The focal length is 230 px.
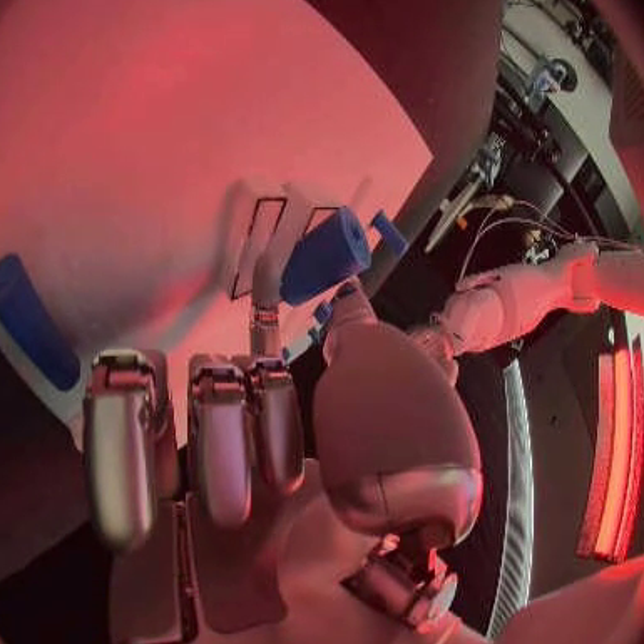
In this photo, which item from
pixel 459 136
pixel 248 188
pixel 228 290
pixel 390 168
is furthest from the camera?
pixel 459 136

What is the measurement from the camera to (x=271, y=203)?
96 mm

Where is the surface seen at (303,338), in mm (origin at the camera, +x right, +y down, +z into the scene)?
(-32, 23, 390)

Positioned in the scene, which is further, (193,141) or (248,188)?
(248,188)

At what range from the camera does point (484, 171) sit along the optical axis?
105.1 cm

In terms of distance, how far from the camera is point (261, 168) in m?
0.092

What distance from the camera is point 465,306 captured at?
35.2 centimetres

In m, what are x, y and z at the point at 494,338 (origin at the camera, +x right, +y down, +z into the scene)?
(0.315, 0.021, 0.348)

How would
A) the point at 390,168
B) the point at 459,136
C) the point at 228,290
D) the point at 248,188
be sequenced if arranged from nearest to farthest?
the point at 248,188 → the point at 228,290 → the point at 390,168 → the point at 459,136

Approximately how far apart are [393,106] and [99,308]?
0.635 feet

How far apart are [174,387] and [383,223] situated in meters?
0.229

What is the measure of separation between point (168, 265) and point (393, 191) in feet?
0.767

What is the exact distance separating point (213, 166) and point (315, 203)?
0.179 ft

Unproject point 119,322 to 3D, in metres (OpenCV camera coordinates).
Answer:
(-0.094, -0.001, 0.079)

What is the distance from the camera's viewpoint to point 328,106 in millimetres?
93

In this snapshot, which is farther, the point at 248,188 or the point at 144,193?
the point at 248,188

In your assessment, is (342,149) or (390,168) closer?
(342,149)

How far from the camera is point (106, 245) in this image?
56mm

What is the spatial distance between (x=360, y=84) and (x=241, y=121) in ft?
0.228

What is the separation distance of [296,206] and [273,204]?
15 mm

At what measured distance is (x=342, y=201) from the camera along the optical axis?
168 millimetres

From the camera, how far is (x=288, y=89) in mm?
73

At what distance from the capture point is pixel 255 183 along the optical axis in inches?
3.75
